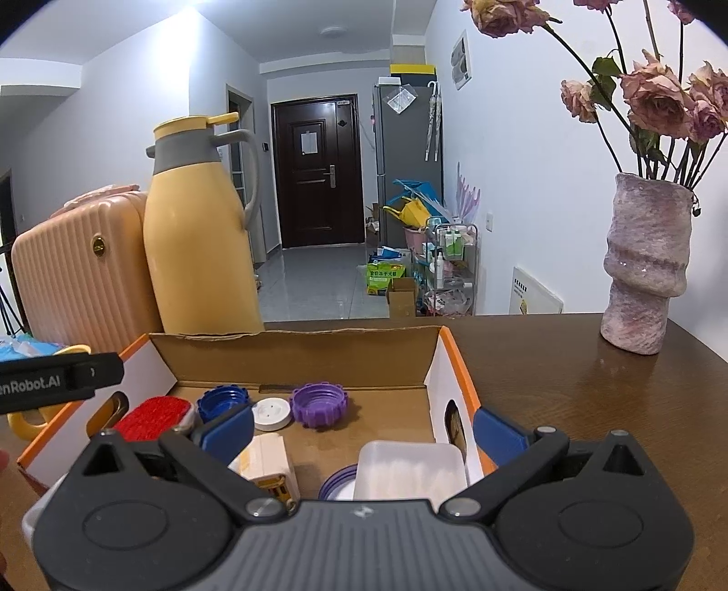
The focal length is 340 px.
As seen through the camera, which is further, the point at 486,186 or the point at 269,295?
the point at 269,295

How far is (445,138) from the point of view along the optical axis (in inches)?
93.26

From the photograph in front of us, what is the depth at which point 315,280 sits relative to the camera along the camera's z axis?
324.8 cm

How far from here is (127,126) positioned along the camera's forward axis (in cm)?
193.2

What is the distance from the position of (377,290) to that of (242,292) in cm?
227.8

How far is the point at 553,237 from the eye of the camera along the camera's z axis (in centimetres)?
99.3

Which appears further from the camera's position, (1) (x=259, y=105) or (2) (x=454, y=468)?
(1) (x=259, y=105)

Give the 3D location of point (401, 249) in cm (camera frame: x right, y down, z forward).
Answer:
(31.3, -67.5, 282.8)

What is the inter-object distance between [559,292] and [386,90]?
7.619ft

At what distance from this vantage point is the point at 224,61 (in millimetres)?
2361

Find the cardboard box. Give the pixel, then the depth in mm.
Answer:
[296, 352], 331 mm

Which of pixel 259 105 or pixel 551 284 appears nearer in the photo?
pixel 551 284

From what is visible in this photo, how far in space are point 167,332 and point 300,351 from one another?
20.7 cm

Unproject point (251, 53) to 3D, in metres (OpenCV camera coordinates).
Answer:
(-1.360, -3.292, 2.873)

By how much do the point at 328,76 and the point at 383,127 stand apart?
202.7 cm

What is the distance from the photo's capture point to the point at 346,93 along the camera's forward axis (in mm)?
3621

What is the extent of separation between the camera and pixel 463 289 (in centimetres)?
194.8

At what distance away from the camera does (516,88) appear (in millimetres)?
1014
